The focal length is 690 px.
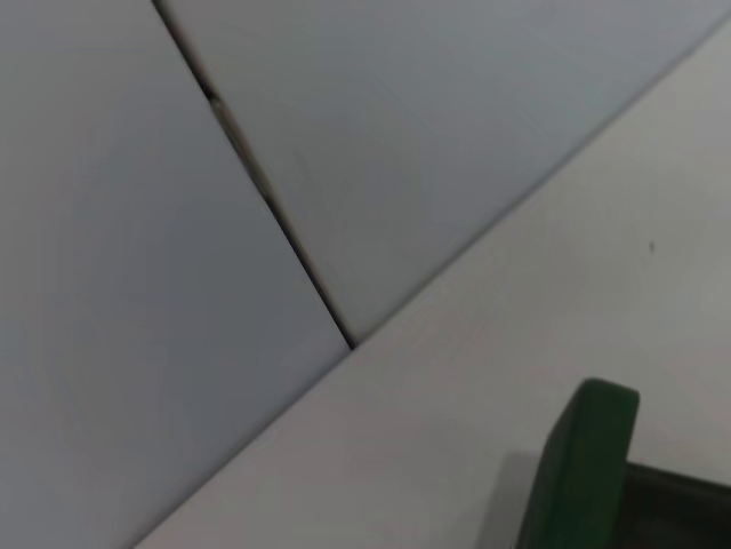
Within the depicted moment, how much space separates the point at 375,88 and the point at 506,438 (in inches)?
5.88

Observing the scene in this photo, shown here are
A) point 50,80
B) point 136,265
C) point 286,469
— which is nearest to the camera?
point 50,80

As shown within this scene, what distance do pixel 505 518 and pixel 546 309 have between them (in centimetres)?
9.6

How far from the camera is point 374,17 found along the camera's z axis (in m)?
0.238

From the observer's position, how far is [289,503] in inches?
11.70

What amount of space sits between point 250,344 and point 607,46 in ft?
0.705

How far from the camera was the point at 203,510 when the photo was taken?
1.010ft

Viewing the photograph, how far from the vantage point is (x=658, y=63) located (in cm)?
36.8

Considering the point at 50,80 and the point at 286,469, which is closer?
the point at 50,80

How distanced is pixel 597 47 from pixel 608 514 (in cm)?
21.7

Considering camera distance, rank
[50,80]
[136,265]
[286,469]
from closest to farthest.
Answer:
[50,80], [136,265], [286,469]

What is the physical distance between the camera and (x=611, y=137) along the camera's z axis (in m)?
0.364

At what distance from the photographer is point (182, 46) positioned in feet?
0.724

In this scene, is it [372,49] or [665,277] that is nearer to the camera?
[372,49]

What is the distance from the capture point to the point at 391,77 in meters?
0.256

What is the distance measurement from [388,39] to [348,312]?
0.122 meters

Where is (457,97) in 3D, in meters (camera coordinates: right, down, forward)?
(0.040, -0.072, 0.281)

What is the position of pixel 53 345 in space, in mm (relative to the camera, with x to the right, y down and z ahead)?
(-106, 24, 244)

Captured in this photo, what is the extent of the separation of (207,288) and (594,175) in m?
0.203

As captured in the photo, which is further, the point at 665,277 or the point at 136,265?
the point at 665,277

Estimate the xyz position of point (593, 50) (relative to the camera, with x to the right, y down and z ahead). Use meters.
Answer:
(0.108, -0.104, 0.324)

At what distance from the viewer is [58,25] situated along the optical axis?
0.197 meters

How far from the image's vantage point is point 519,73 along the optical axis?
29.6 centimetres
